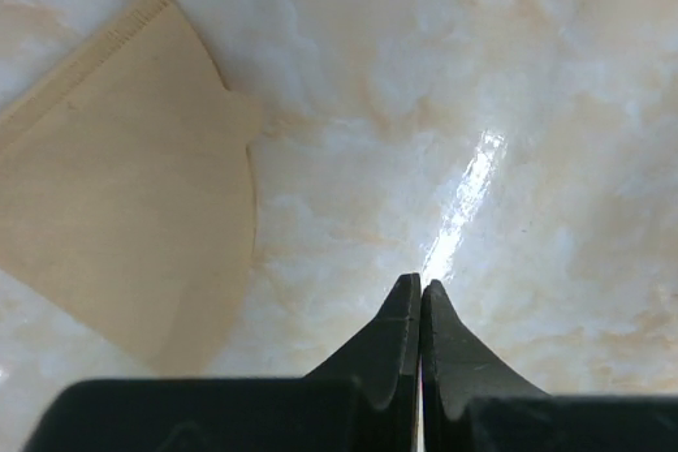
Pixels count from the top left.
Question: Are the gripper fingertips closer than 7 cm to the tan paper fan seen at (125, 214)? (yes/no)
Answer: no

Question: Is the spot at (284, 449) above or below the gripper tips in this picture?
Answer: below

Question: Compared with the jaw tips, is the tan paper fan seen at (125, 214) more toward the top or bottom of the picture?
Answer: top

